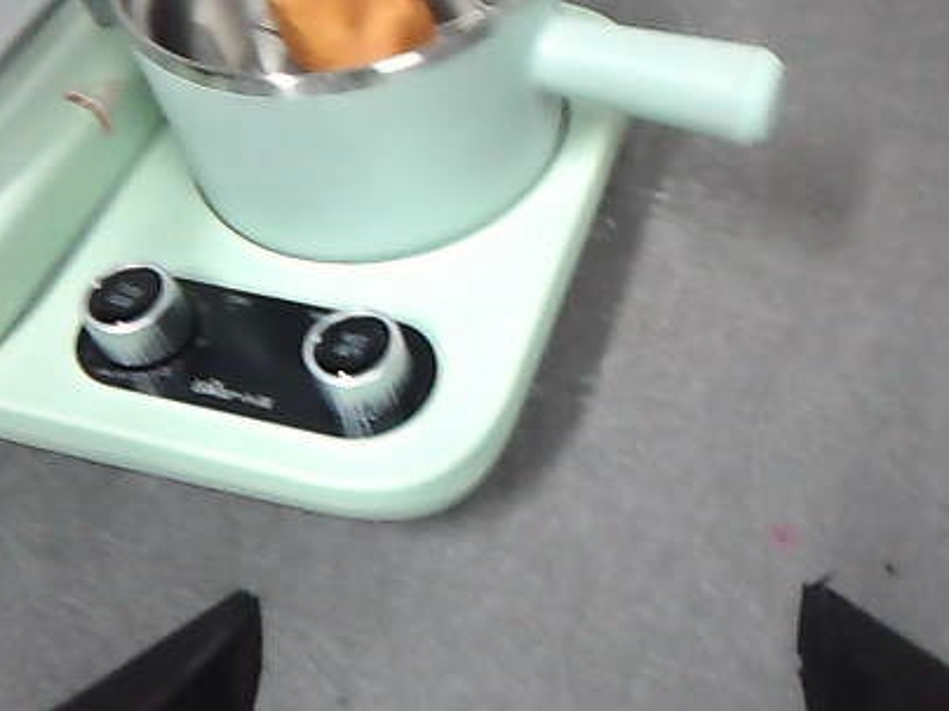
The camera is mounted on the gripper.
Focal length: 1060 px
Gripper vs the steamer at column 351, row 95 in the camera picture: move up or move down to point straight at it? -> up
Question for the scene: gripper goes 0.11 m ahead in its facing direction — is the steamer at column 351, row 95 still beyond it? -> yes
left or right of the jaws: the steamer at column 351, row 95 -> left
